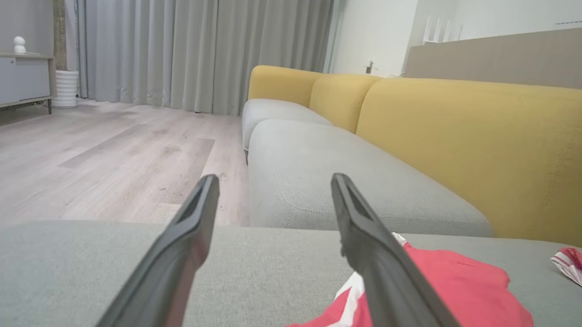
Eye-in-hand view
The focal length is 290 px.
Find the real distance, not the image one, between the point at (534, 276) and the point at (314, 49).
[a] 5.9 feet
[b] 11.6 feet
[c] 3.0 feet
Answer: [b]
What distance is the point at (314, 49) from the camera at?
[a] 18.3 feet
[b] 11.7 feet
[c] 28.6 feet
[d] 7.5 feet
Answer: [b]
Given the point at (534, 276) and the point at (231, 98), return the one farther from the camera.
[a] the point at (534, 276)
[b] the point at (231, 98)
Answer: [b]
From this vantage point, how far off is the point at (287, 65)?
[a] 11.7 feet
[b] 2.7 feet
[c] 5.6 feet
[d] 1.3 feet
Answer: [a]
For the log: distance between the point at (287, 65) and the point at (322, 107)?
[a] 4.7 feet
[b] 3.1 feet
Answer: [a]
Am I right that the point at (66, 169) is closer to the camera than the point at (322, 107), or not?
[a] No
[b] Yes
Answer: [b]
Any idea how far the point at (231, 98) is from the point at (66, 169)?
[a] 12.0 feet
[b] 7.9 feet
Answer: [b]
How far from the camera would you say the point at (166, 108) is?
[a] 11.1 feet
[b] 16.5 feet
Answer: [a]
